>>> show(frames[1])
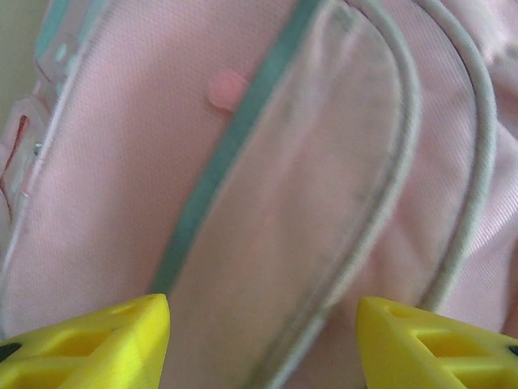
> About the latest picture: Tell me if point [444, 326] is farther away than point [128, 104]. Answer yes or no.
No
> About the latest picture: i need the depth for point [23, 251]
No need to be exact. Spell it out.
Six inches
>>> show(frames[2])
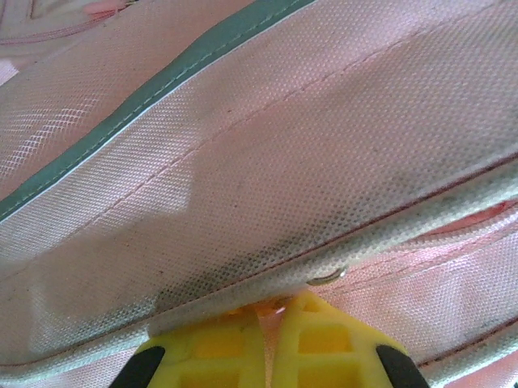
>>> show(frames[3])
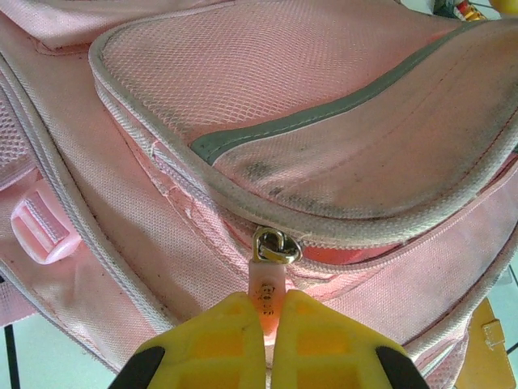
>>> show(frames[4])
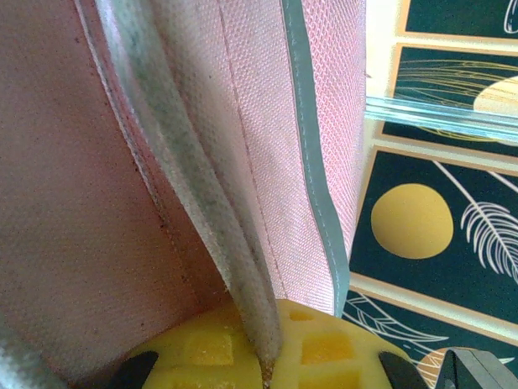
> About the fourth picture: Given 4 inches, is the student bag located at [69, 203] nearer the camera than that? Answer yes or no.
Yes
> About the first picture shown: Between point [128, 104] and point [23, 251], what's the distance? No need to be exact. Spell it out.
Four inches
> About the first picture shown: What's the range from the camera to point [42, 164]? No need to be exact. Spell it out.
Six inches
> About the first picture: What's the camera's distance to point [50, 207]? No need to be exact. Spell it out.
Six inches
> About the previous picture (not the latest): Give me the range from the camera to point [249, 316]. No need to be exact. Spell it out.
Three inches
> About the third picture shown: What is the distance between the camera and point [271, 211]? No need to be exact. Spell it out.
Four inches
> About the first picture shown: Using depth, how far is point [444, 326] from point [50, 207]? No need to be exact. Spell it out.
Six inches
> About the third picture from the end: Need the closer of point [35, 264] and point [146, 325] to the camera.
Point [146, 325]
